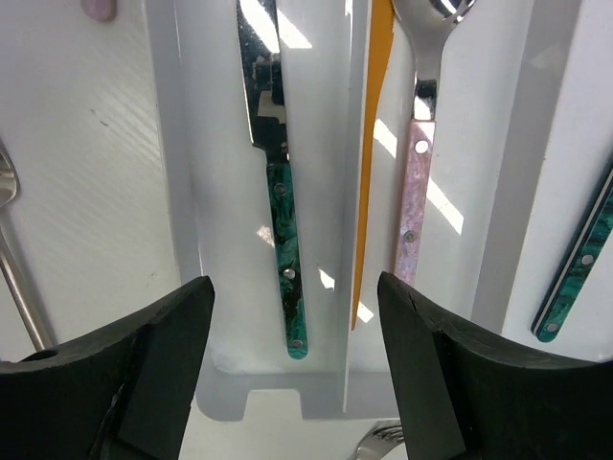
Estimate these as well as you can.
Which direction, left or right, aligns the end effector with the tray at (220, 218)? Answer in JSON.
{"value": "left"}
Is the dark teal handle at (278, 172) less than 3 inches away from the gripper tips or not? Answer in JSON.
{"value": true}
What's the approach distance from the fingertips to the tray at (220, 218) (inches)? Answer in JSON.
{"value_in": 2}
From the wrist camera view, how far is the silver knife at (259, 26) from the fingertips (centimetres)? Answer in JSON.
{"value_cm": 11}
